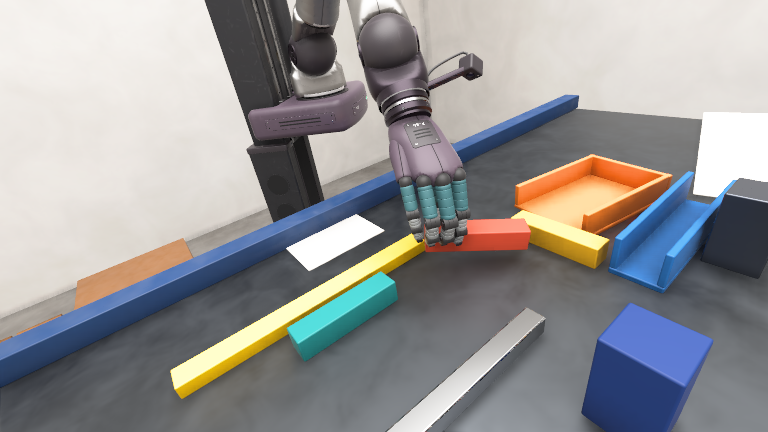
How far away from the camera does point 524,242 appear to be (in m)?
0.44

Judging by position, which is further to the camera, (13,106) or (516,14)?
(516,14)

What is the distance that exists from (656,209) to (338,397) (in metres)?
0.43

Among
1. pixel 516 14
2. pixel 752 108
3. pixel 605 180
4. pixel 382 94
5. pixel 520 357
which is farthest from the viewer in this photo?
pixel 516 14

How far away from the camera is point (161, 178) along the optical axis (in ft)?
7.44

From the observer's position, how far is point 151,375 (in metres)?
0.38

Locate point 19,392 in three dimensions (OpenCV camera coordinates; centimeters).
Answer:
(-41.1, 19.9, 39.1)

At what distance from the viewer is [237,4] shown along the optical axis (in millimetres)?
772

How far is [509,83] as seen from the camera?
8.827ft

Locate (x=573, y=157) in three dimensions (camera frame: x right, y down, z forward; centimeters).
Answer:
(38.8, -12.0, 71.0)

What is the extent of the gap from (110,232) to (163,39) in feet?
4.04

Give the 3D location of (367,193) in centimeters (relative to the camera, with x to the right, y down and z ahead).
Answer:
(-3.0, -4.1, 63.3)

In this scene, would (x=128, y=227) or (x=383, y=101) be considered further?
(x=128, y=227)

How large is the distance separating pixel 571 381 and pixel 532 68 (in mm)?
2660

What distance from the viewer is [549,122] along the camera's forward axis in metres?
0.92

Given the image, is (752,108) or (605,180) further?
(752,108)

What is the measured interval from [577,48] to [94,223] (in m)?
3.21

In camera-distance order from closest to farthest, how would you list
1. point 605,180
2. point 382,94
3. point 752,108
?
point 382,94, point 605,180, point 752,108

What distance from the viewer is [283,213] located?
3.368ft

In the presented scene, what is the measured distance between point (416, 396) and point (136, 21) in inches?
98.71

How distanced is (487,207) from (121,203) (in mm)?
2421

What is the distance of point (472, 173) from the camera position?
28.19 inches

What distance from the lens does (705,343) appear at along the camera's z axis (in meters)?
0.23
